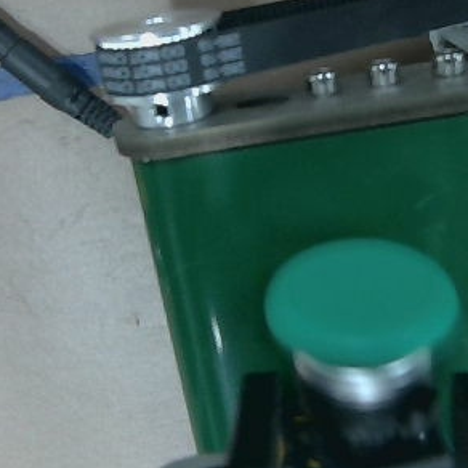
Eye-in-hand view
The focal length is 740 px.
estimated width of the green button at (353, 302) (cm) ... 4.1
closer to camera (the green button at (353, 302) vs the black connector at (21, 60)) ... green button
